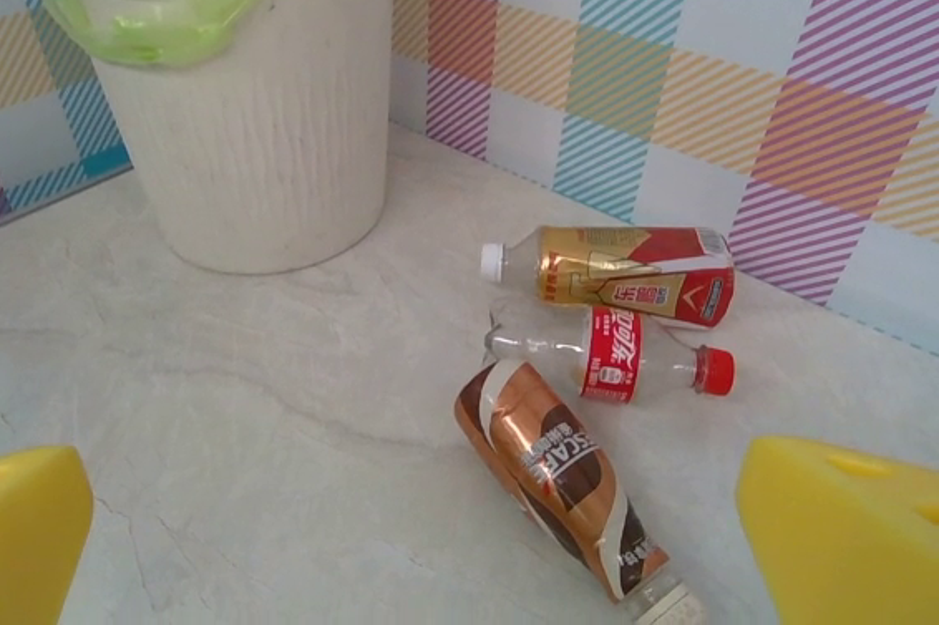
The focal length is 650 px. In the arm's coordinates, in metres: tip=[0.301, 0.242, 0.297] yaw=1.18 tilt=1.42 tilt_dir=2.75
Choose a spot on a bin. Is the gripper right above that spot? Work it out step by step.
Bin: pixel (251, 77)
Spot straight below the gripper: below the picture
Offset right in the picture ≈ -0.102 m
Offset up in the picture ≈ 0.359 m
Picture right, in the arm's axes = (cos(yaw), sin(yaw)) = (cos(1.18), sin(1.18)) = (0.381, 0.925)
Picture up, in the arm's axes = (-sin(yaw), cos(yaw)) = (-0.925, 0.381)
Move = offset right * picture right + offset up * picture up = -0.102 * (0.381, 0.925) + 0.359 * (-0.925, 0.381) = (-0.371, 0.042) m
Goal = tip + move = (0.301, 0.242) + (-0.371, 0.042) = (-0.070, 0.284) m
Distance to move = sqrt((-0.371)^2 + 0.042^2) = 0.373 m
Lined up (within 0.02 m)? 0.373 >= 0.02, so no
